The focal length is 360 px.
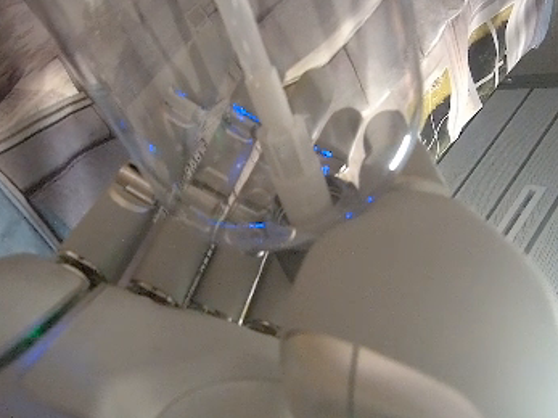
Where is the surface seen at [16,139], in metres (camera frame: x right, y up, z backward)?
(-0.342, 0.084, -0.447)

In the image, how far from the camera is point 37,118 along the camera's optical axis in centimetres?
46.2

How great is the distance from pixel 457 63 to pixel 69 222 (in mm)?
893

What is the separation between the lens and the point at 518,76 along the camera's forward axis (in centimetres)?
222.8

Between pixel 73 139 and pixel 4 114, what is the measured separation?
8.3cm

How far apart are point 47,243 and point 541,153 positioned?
2.031 metres

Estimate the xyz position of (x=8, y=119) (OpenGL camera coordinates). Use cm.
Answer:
(-34.9, 10.6, -44.4)

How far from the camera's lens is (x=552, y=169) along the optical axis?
1.676 m

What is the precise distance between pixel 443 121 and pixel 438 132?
0.027 meters

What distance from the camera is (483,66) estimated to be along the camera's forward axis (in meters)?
1.011

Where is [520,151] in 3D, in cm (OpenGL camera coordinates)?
(117.1, 25.3, -182.8)

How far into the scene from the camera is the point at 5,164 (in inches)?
17.35

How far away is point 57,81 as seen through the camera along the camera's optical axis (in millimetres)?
483

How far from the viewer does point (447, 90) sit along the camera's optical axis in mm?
880

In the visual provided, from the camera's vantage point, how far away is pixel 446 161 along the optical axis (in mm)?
2026

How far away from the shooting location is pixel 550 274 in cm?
135.6
